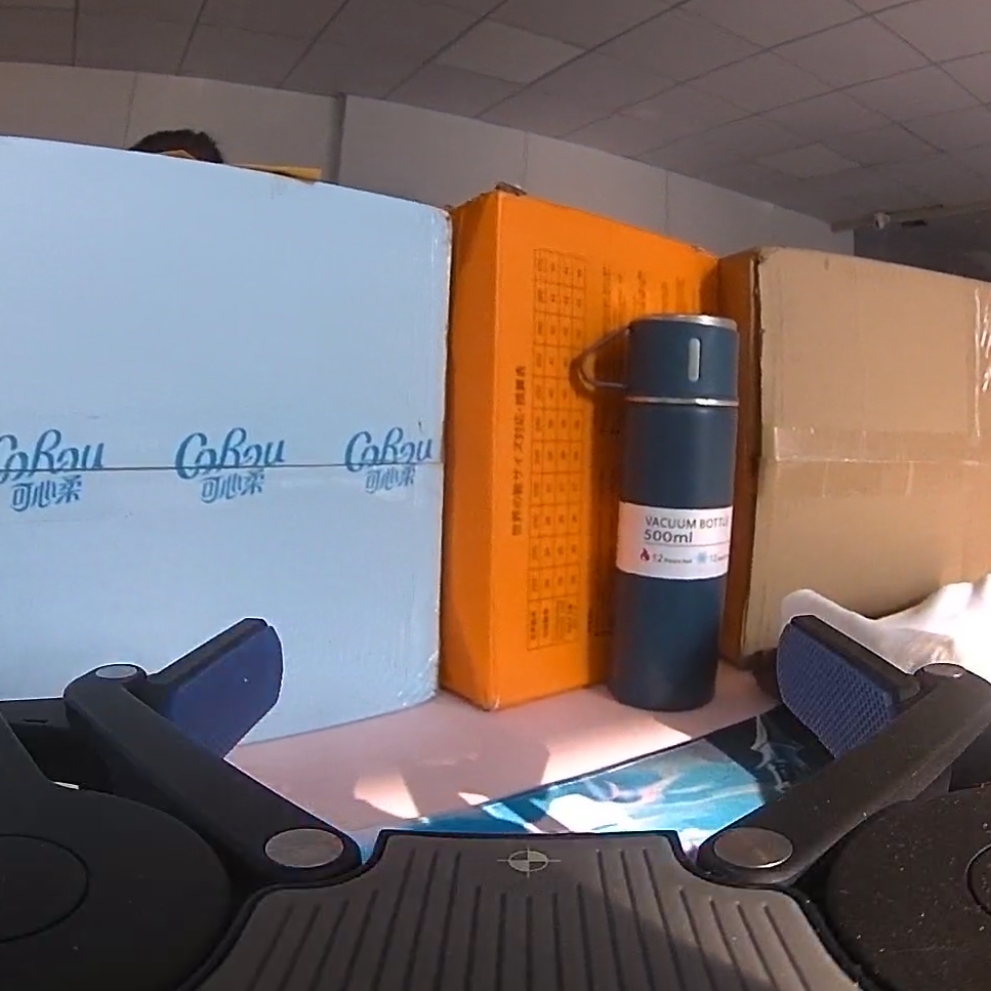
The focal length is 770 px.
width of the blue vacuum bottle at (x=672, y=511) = 6.4 centimeters
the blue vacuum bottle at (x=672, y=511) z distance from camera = 40.8 centimeters
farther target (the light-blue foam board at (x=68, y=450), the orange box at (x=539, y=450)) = the orange box
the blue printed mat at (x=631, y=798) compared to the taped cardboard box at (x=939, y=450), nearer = the blue printed mat
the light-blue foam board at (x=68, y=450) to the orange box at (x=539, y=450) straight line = 24.6 centimeters
